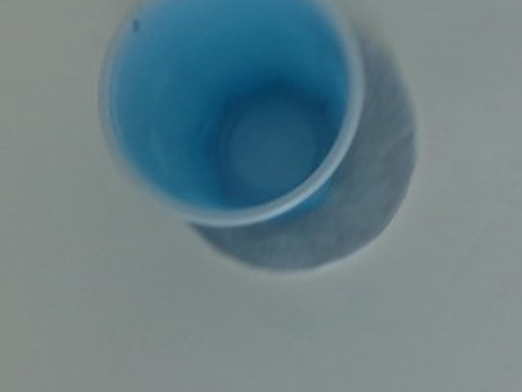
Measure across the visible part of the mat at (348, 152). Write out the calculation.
Real span ≈ 8.2 cm
Endpoints: (256, 267), (404, 84)
Span in pixels = √((404 - 256)² + (267 - 84)²) = 235 px
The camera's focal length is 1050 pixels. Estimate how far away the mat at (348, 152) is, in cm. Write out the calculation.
Distance from the camera = focal length × real span / span in pixels = 1050 × 8.2 / 235 = 36.6 cm
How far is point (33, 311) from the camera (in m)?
0.37
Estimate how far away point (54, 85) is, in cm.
38.5
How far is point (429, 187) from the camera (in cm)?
36.3
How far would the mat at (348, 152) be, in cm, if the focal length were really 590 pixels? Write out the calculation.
Distance from the camera = focal length × real span / span in pixels = 590 × 8.2 / 235 = 20.6 cm
